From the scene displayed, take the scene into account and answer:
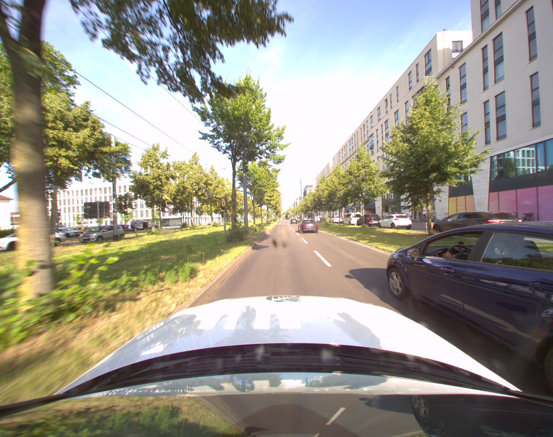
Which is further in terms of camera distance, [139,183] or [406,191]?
[139,183]

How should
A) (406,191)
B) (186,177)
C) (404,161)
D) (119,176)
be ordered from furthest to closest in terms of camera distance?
(186,177) > (119,176) > (406,191) > (404,161)

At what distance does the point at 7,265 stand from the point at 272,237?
13.4 metres

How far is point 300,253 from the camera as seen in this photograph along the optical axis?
9147 millimetres

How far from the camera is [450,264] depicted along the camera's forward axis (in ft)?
9.02

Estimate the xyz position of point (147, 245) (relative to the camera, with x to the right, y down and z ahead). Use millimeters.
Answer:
(-8622, 1783, 13401)

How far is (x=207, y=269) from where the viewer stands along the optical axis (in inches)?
221

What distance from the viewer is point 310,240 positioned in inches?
553

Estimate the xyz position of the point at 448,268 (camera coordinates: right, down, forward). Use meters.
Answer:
(2.22, 0.66, 2.72)

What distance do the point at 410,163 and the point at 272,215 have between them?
5155 cm

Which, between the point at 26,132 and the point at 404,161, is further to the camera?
the point at 404,161

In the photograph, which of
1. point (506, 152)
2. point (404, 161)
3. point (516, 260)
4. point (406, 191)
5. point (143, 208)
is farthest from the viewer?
point (143, 208)

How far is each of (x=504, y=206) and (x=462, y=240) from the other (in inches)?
1052

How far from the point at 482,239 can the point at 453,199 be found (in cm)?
3139

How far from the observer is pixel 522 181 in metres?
18.9

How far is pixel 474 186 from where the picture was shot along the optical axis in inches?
923

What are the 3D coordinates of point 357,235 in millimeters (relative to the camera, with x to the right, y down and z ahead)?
(5909, 1411, 15867)

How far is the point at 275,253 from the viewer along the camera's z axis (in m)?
9.19

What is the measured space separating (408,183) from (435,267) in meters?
11.0

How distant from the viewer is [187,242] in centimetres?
1444

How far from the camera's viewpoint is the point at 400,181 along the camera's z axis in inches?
497

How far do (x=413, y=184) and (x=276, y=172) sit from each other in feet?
27.1

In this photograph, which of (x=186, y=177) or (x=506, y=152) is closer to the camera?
(x=506, y=152)
